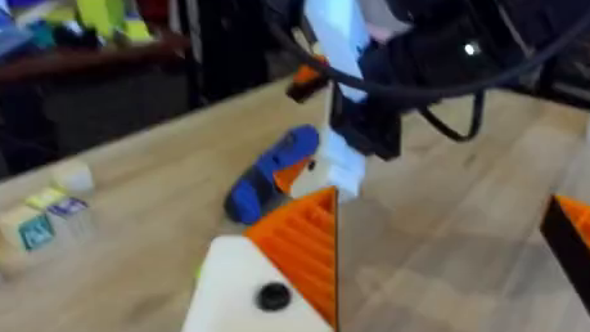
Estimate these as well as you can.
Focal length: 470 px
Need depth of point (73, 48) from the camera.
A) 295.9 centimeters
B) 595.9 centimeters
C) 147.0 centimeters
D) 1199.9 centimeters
C

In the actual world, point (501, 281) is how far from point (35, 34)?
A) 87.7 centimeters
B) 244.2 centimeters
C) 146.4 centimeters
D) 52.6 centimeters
C

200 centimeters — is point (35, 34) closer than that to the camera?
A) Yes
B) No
A

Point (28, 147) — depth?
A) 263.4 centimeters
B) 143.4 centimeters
B

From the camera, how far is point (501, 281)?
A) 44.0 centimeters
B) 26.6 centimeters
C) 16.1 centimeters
A

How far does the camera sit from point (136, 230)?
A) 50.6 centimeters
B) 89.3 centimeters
A

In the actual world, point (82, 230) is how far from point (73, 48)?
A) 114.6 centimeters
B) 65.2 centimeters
A

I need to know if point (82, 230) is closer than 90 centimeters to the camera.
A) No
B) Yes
B

